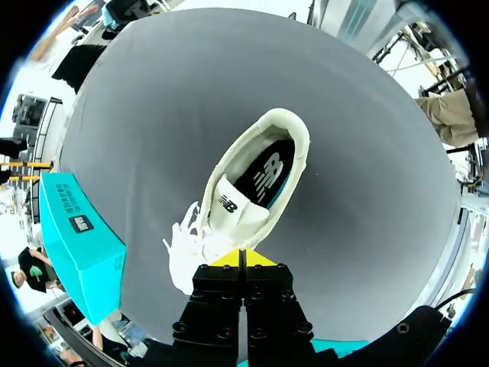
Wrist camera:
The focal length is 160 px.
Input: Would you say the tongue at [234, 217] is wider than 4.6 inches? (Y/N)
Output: N
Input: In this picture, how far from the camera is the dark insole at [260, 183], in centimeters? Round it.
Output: About 19 centimeters.
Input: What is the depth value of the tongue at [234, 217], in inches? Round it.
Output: It's roughly 5 inches from the lens.
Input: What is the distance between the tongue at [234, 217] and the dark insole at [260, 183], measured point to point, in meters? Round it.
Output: Roughly 0.07 meters.
